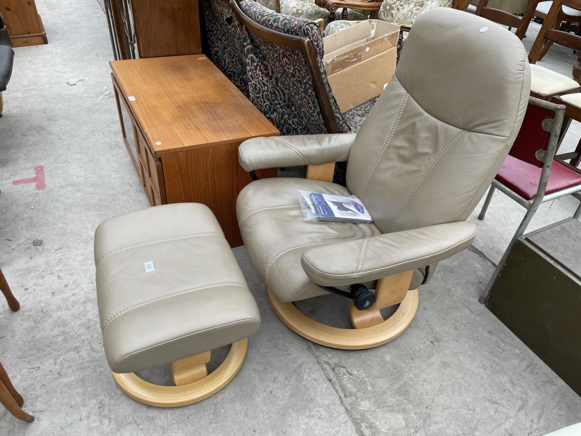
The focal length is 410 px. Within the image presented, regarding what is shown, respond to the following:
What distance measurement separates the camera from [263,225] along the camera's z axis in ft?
4.77

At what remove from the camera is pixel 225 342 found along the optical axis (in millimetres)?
1187

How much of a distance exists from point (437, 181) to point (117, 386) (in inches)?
50.8

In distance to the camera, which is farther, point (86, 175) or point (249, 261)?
point (86, 175)

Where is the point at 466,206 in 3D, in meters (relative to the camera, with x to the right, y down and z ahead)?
(0.57, -0.04, 1.32)

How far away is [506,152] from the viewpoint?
4.10 ft

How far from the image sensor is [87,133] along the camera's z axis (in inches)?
111

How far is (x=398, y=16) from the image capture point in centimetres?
354

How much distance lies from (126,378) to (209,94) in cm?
134

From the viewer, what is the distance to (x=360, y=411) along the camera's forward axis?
1.38m

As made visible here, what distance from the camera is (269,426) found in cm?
133

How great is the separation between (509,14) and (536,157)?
1.65 metres

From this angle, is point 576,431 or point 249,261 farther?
point 249,261

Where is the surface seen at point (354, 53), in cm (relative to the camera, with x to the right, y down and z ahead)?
(34, -87, 214)

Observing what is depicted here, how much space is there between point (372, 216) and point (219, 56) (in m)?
1.59

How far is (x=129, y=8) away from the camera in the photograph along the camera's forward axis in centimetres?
237

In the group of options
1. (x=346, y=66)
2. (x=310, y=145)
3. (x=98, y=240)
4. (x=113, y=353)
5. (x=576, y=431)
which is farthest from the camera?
(x=346, y=66)

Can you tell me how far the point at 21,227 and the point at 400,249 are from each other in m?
1.87

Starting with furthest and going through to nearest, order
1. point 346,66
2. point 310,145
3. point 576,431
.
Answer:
point 346,66
point 310,145
point 576,431

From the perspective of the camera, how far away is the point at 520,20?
105 inches

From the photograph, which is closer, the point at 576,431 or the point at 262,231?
the point at 576,431

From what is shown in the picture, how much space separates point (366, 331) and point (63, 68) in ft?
12.1

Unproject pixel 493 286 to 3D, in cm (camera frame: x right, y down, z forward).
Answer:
(88, 30, 176)
